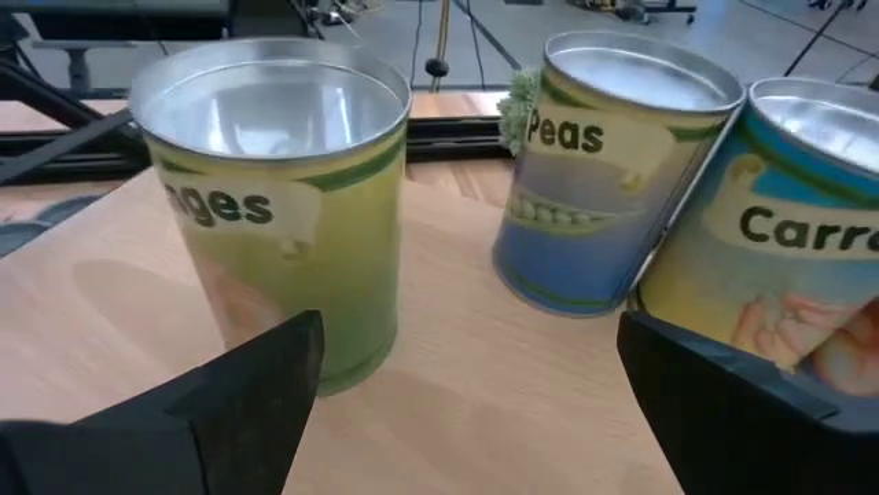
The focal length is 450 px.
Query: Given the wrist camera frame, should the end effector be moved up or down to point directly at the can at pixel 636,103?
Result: up
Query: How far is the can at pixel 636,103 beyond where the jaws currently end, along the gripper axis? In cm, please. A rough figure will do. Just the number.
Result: 4
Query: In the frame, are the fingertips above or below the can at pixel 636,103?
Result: below
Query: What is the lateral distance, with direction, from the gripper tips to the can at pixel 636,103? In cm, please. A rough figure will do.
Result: right 5
